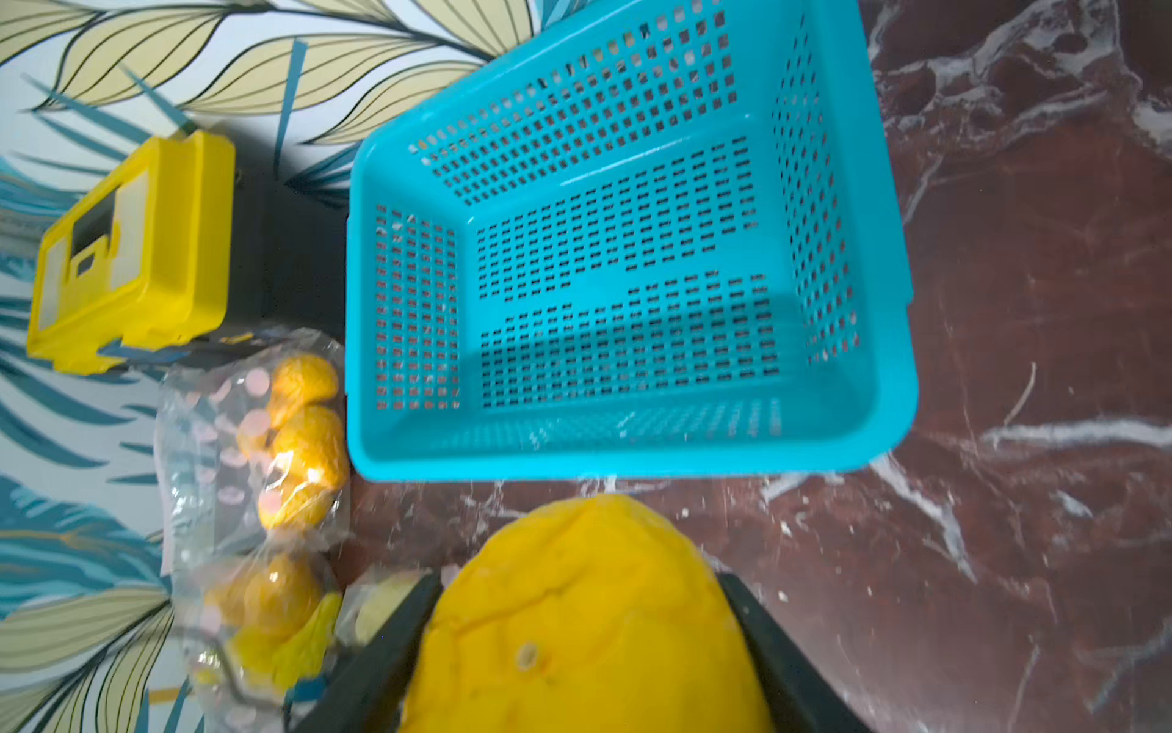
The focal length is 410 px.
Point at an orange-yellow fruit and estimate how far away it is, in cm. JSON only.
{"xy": [303, 375], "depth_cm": 44.4}
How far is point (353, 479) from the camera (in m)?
0.47
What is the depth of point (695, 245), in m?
0.31
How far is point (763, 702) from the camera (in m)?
0.07
